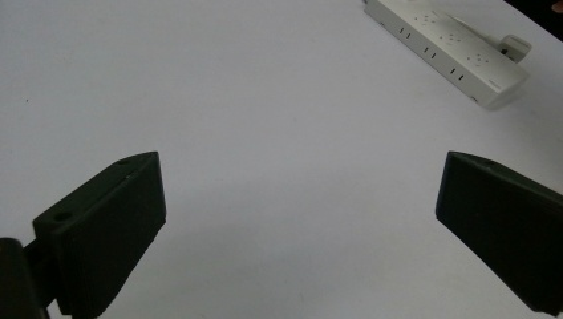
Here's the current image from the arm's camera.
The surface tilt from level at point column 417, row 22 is 3 deg.
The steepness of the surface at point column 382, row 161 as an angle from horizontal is 0 deg.
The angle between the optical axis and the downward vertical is 37 deg.
